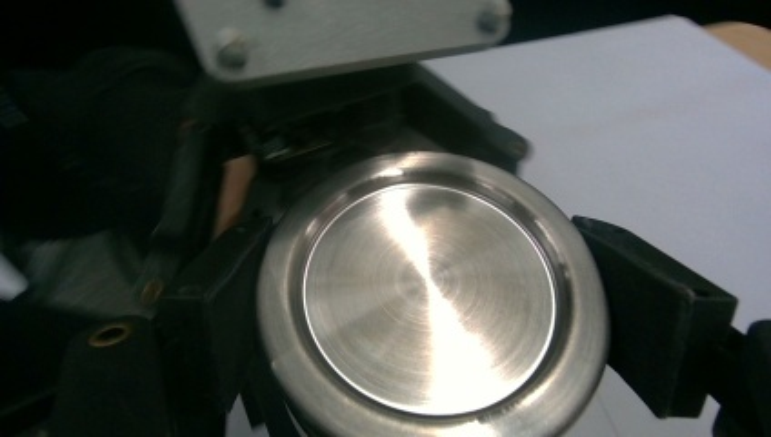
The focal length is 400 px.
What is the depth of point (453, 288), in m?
0.078
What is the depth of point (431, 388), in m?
0.069
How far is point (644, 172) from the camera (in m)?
0.308
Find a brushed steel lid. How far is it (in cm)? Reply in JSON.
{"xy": [431, 314], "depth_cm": 7.6}
